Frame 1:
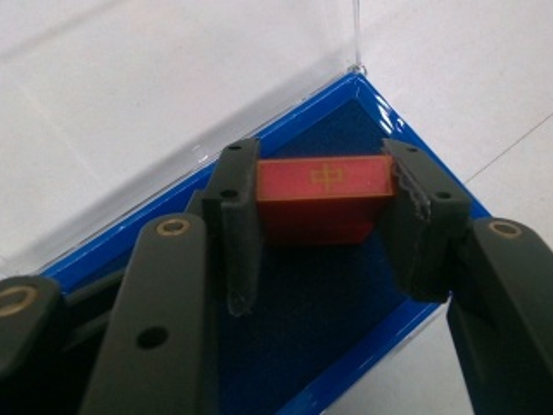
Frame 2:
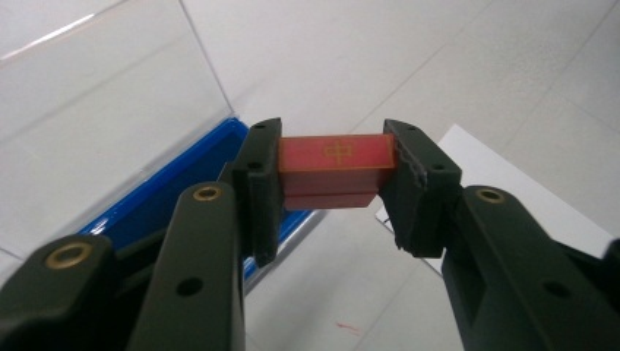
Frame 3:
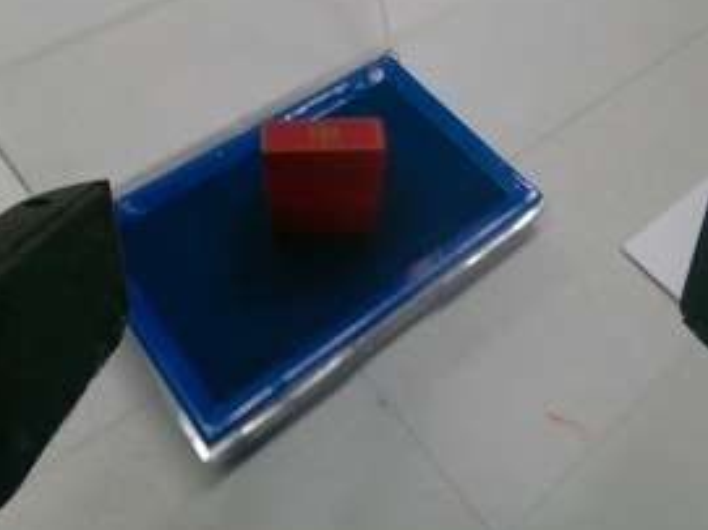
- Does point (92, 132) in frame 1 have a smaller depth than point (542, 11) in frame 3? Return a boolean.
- True
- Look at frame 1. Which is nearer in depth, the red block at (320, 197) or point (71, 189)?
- The red block at (320, 197).
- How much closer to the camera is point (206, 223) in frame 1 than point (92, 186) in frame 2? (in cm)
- 11.6 cm.
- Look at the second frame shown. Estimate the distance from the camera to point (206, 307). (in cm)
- 4.9 cm.
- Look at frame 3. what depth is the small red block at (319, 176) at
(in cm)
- 15.9 cm.
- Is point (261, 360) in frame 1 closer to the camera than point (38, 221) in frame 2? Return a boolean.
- True
